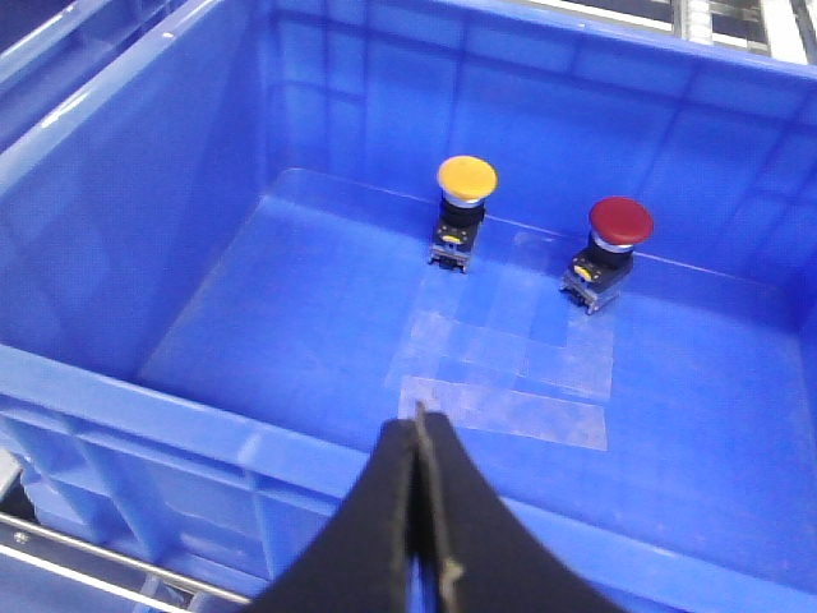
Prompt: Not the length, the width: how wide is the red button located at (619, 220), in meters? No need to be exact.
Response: Somewhere near 0.04 meters.

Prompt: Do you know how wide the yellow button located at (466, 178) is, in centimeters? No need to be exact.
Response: It's about 4 centimeters across.

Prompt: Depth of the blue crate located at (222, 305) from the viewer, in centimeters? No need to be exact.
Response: 42 centimeters from the camera.

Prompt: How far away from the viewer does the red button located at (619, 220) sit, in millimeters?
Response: Roughly 391 millimeters.

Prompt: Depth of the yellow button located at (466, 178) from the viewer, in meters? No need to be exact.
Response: That's 0.40 meters.

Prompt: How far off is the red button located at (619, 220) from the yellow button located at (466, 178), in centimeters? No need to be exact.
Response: Looks like 10 centimeters.

